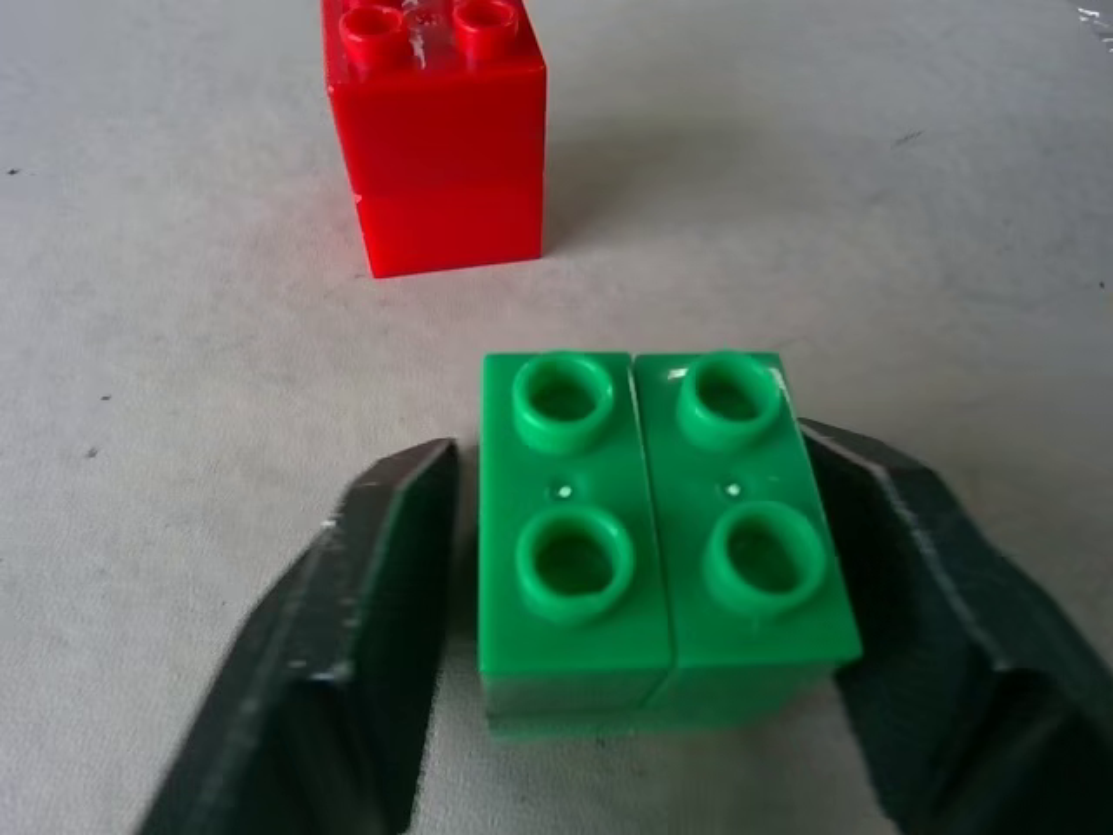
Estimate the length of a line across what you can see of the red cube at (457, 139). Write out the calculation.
Real size ≈ 3.1 cm
Endpoints: (339, 139), (545, 139)
Size in the image = 545 - 339 = 206 px
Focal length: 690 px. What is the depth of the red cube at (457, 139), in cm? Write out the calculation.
Depth = focal length × real size / size in the image = 690 × 3.1 / 206 = 10.4 cm
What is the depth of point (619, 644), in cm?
6.2
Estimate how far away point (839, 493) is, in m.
0.08
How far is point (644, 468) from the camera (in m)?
0.07
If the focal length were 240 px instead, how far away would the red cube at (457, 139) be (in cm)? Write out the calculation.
Depth = focal length × real size / size in the image = 240 × 3.1 / 206 = 3.6 cm
